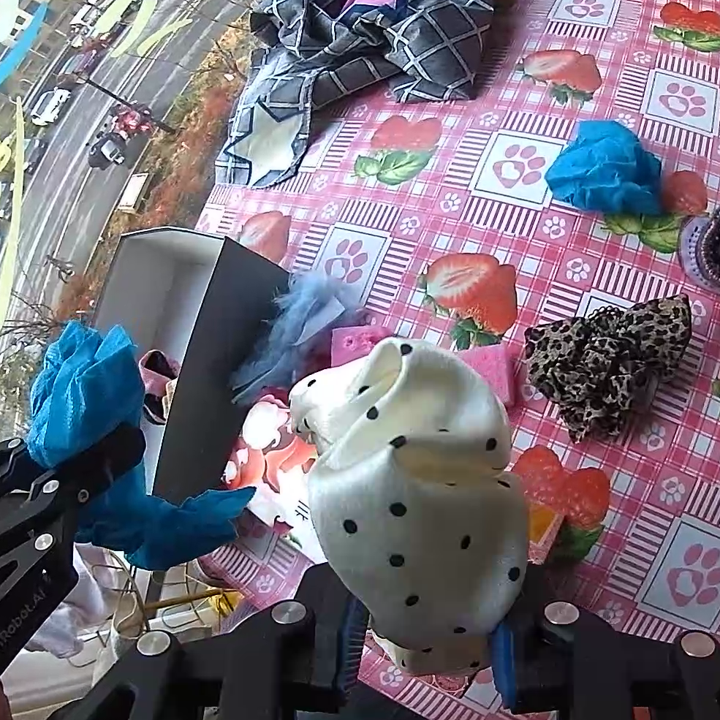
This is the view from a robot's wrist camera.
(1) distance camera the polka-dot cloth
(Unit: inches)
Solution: 3.0 inches
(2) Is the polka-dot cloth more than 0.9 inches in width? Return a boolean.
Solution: true
